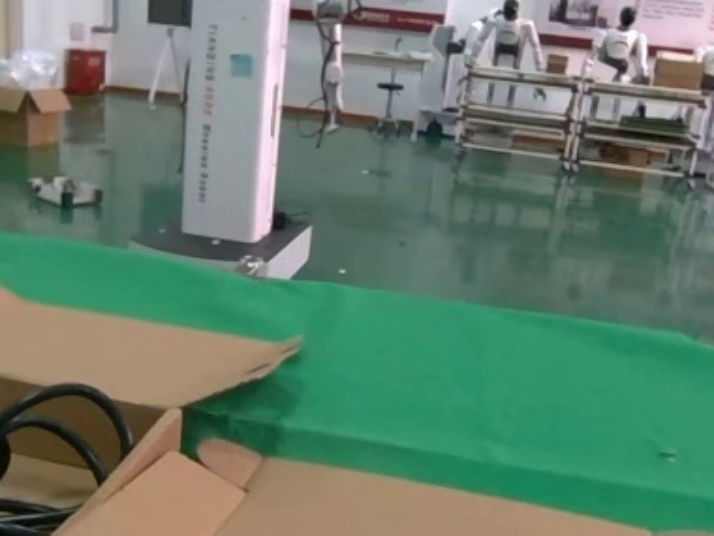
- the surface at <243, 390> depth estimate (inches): 21.6
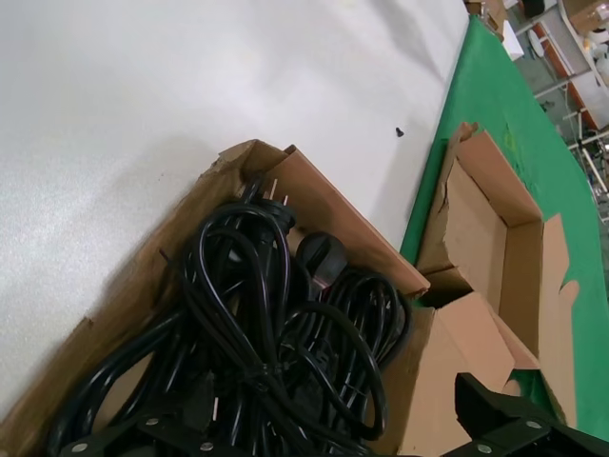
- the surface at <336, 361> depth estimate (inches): 10.6
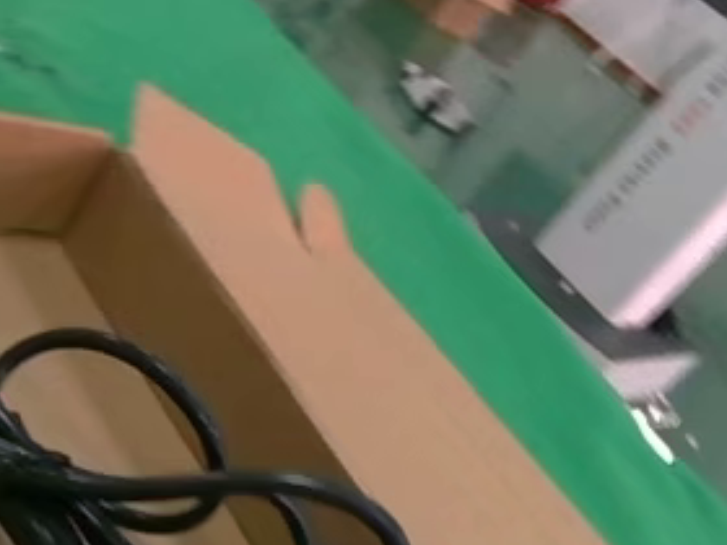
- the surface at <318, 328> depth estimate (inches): 18.3
